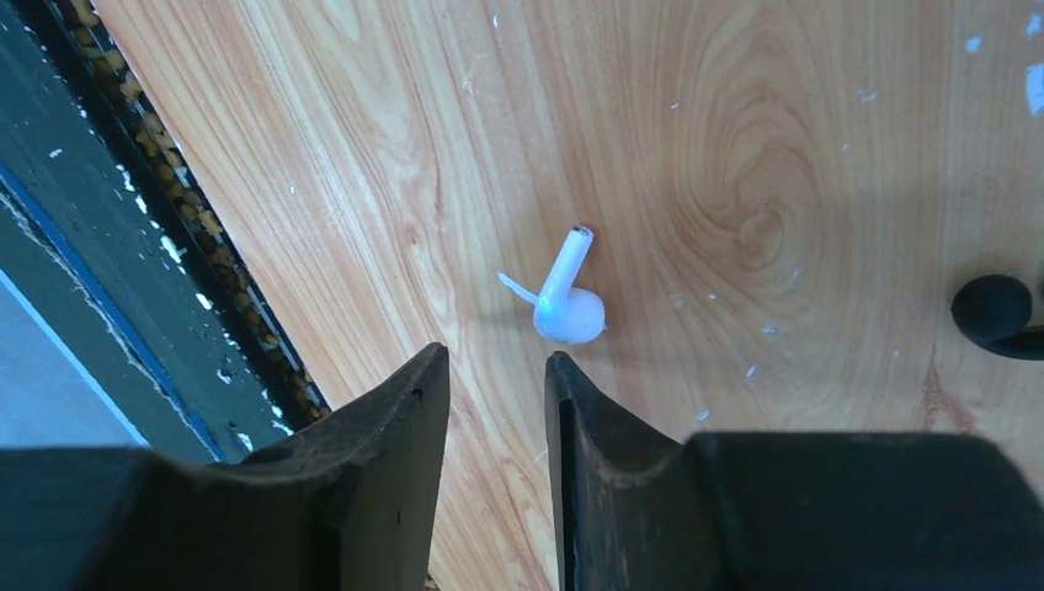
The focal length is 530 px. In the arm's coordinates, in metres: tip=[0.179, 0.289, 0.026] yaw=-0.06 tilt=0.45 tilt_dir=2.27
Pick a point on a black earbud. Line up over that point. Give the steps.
Black earbud: at (991, 308)
Going straight down, the gripper lands at: (511, 329)
Gap right in the picture: about 0.106 m
Gap up in the picture: about 0.035 m
Picture right, in the arm's axes = (cos(yaw), sin(yaw)) = (cos(-0.06), sin(-0.06)) = (0.998, -0.060)
Picture up, in the arm's axes = (-sin(yaw), cos(yaw)) = (0.060, 0.998)
Move = gap right * picture right + gap up * picture up = 0.106 * (0.998, -0.060) + 0.035 * (0.060, 0.998) = (0.108, 0.029) m
Target = tip + move = (0.179, 0.289) + (0.108, 0.029) = (0.287, 0.318) m
Distance to move = sqrt(0.108^2 + 0.029^2) = 0.112 m
Lined up already (within 0.02 m)? 0.112 >= 0.02, so no
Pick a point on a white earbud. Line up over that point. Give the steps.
White earbud: at (566, 307)
Going straight down, the gripper lands at: (511, 329)
Gap right in the picture: about 0.018 m
Gap up in the picture: about 0.016 m
Picture right, in the arm's axes = (cos(yaw), sin(yaw)) = (cos(-0.06), sin(-0.06)) = (0.998, -0.060)
Picture up, in the arm's axes = (-sin(yaw), cos(yaw)) = (0.060, 0.998)
Move = gap right * picture right + gap up * picture up = 0.018 * (0.998, -0.060) + 0.016 * (0.060, 0.998) = (0.019, 0.015) m
Target = tip + move = (0.179, 0.289) + (0.019, 0.015) = (0.198, 0.304) m
Distance to move = sqrt(0.019^2 + 0.015^2) = 0.024 m
Lined up already (within 0.02 m)? 0.024 >= 0.02, so no
